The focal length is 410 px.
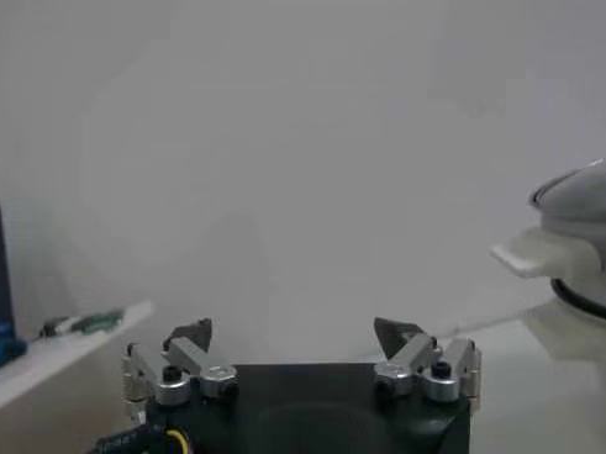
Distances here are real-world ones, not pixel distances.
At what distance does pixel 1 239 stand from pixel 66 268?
0.125 meters

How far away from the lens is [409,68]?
0.631 metres

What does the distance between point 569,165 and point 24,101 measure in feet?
3.074

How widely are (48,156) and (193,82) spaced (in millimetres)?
322

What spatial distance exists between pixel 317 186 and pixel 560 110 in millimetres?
366

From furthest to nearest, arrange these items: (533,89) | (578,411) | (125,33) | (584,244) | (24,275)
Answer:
(24,275) → (125,33) → (533,89) → (578,411) → (584,244)

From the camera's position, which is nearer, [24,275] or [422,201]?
[422,201]

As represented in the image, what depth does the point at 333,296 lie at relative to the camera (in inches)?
27.21

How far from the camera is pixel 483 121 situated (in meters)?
0.625

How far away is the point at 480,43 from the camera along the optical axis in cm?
61.2

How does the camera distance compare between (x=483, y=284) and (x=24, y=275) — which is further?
(x=24, y=275)

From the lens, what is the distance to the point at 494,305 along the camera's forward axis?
0.655m

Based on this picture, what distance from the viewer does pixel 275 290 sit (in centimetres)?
70.4

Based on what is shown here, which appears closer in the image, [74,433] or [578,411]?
[578,411]

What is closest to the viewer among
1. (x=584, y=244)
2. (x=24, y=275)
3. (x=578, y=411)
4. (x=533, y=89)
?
(x=584, y=244)

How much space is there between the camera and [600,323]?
27.7 centimetres

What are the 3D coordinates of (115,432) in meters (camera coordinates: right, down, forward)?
(-0.376, 0.411, 0.776)

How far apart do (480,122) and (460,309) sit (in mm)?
289

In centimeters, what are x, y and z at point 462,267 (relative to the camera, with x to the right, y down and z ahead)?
(24.9, 6.3, 65.6)

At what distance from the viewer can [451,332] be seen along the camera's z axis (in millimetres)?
670

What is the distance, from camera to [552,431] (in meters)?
0.400

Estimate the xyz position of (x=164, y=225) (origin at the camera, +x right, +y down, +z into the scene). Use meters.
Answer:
(-0.252, -0.003, 0.719)

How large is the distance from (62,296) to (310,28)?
2.213 feet
